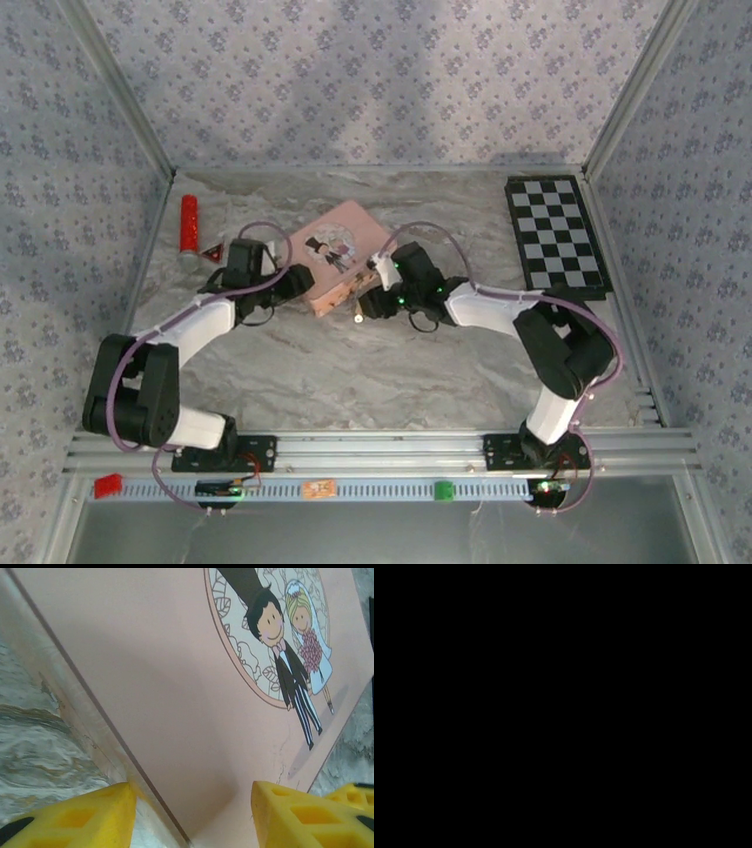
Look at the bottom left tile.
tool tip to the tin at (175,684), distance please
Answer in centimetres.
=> about 4.6cm
